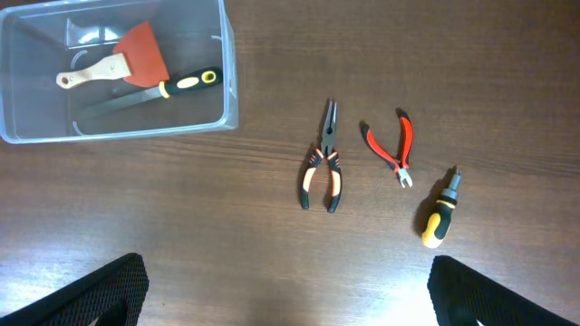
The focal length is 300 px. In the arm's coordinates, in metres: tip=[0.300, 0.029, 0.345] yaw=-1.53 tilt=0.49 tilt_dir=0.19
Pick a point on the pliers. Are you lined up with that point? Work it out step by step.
Pliers: at (327, 152)
Going straight down, the gripper lands at: (305, 198)
Offset right in the picture: about 0.033 m
Offset up in the picture: about 0.070 m
Picture right, in the arm's axes = (cos(yaw), sin(yaw)) = (cos(-1.53), sin(-1.53)) = (0.041, -0.999)
Picture up, in the arm's axes = (-sin(yaw), cos(yaw)) = (0.999, 0.041)
Move = offset right * picture right + offset up * picture up = 0.033 * (0.041, -0.999) + 0.070 * (0.999, 0.041) = (0.071, -0.030) m
New position = tip + move = (0.300, 0.029) + (0.071, -0.030) = (0.371, -0.001) m
Length of the move = sqrt(0.071^2 + (-0.030)^2) = 0.077 m
Lined up (within 0.02 m)? 0.077 >= 0.02, so no
